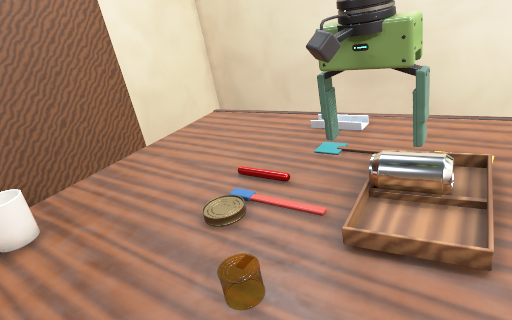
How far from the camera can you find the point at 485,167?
621mm

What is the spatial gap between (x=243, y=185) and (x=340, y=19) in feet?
1.35

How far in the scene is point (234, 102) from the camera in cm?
362.0

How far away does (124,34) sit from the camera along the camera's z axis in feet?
9.23

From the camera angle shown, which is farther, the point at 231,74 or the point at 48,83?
the point at 231,74

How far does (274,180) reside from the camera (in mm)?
738

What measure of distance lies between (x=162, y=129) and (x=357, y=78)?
1699 millimetres

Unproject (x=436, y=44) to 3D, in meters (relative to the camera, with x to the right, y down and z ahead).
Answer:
(1.185, -0.758, 2.376)

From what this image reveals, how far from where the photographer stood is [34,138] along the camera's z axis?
177.0cm

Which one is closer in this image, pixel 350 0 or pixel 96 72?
pixel 350 0

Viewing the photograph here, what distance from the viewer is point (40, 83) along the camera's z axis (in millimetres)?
1766

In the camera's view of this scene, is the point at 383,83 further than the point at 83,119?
Yes

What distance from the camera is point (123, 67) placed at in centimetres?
283.4

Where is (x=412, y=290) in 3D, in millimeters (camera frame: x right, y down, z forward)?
(184, 153, 426)

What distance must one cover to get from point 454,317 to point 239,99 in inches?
129.62

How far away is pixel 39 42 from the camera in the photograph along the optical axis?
5.723ft

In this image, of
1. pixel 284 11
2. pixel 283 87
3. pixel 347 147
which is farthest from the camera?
pixel 283 87

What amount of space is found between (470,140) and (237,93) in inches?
115.72

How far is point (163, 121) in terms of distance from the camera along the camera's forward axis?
320.1 centimetres

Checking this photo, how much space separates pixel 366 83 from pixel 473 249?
8.211ft

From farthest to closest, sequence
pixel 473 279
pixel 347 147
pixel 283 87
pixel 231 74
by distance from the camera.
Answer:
pixel 231 74 > pixel 283 87 > pixel 347 147 > pixel 473 279

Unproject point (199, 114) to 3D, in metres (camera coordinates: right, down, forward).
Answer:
(-0.554, -0.446, 3.546)

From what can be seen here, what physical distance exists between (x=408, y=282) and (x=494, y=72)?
2.35 meters
